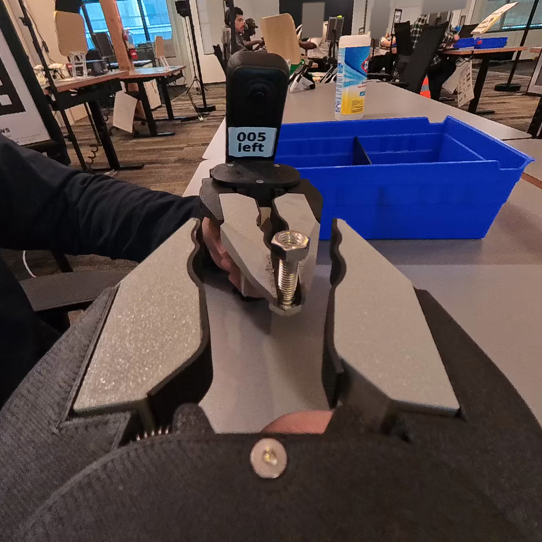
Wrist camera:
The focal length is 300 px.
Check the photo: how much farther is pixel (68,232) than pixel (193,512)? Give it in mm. 341 mm farther.
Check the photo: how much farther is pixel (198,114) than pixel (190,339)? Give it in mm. 4528 mm farther.
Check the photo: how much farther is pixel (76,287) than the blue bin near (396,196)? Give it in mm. 191 mm farther.
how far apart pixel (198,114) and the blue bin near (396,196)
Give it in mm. It comes to 5058 mm.
